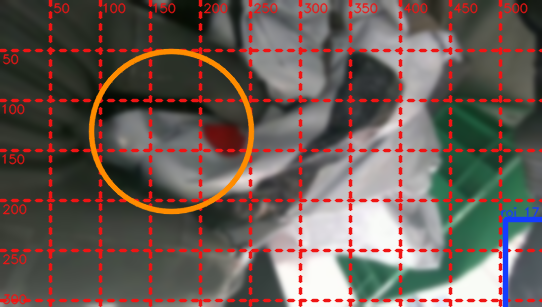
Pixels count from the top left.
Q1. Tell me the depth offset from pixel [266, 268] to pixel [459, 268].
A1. 15.0 centimetres

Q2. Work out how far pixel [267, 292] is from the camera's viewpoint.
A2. 34.9 centimetres

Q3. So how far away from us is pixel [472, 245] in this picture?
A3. 50.5 centimetres

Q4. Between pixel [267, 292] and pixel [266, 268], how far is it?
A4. 3.2 centimetres

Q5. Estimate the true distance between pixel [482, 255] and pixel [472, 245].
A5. 2.1 centimetres

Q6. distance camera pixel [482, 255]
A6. 49.1 centimetres

